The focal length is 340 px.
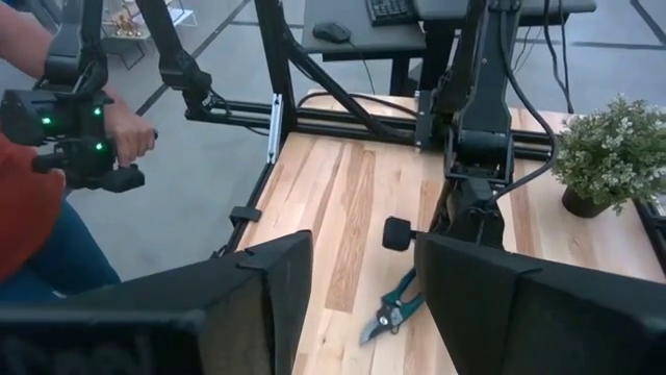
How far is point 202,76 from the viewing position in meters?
0.819

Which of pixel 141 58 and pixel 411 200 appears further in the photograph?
pixel 141 58

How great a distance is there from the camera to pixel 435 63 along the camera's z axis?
1017 mm

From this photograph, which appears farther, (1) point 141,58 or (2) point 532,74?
(1) point 141,58

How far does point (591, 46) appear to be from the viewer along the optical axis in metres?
2.719

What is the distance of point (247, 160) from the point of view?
6.806 ft

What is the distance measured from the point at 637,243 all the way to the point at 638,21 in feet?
11.541

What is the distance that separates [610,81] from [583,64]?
0.251 metres

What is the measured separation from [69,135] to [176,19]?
3.104m

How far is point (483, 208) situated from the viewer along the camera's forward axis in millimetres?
382

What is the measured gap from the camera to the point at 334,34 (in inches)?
38.27

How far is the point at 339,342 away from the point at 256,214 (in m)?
0.292

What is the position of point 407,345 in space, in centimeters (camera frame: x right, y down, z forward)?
(10.9, 23.5, 50.7)

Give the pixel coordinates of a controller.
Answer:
[62, 135]

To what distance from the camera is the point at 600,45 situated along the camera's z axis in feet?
8.953

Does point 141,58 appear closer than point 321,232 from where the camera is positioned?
No

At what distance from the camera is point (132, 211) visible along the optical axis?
1856mm

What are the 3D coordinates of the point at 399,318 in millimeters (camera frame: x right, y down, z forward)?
(99, 198, 518)
